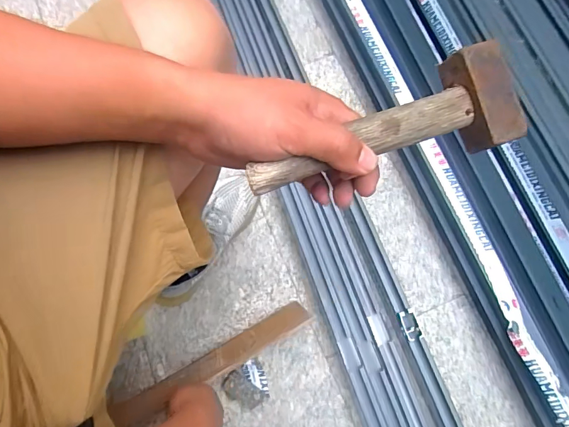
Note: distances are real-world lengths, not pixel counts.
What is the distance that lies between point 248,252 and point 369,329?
270mm

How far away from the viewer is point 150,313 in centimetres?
77.5

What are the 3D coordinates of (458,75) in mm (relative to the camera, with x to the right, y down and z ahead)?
(138, -109, 326)

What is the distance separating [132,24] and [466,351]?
76.8 centimetres

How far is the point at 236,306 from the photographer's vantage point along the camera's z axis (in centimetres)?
78.7

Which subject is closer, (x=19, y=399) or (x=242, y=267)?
(x=19, y=399)

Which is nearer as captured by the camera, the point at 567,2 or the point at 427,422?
the point at 427,422

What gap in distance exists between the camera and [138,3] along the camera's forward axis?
13.18 inches

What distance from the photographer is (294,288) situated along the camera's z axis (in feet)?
2.619

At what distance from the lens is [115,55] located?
0.279m

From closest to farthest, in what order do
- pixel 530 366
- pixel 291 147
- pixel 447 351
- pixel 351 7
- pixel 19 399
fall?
pixel 291 147
pixel 19 399
pixel 530 366
pixel 447 351
pixel 351 7

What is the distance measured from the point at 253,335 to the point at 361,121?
0.516m

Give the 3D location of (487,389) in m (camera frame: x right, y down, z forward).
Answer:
(0.375, 0.325, 0.762)

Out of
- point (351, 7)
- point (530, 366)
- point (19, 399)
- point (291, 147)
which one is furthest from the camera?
point (351, 7)

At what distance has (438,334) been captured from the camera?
0.788 metres

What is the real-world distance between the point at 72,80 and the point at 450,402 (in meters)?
0.767

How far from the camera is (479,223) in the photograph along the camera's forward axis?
0.765 m

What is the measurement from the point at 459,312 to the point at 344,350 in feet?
0.812

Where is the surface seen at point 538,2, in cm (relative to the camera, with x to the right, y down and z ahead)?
(59.6, -49.6, 96.7)

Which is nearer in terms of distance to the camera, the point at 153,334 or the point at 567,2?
the point at 153,334

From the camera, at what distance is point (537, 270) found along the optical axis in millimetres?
742

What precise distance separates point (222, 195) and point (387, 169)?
0.350m

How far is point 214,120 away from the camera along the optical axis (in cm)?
26.8
